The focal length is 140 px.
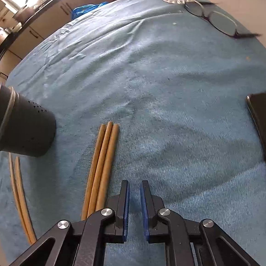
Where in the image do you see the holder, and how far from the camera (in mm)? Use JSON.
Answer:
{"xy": [19, 127], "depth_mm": 118}

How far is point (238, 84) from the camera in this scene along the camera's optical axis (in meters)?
0.12

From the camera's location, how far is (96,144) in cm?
14.6

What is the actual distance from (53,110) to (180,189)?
19.7cm

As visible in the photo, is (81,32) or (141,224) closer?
(141,224)

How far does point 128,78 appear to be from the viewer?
0.16 metres

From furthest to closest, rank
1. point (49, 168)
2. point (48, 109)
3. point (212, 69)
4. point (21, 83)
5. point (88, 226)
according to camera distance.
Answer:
1. point (21, 83)
2. point (48, 109)
3. point (49, 168)
4. point (212, 69)
5. point (88, 226)

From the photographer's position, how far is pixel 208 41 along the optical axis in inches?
5.83

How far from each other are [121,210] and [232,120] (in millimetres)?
129

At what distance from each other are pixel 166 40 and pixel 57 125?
195mm

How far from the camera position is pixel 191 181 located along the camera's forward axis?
0.364 ft

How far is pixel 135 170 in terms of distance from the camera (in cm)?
12.9

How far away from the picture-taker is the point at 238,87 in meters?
0.12

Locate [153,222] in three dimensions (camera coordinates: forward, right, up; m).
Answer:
(0.069, 0.012, -0.052)

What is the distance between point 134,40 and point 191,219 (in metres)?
0.24

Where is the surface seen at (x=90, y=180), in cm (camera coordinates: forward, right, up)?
(13.5, -4.5, -4.9)

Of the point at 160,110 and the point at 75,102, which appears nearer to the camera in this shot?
the point at 160,110

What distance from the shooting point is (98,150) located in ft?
0.47
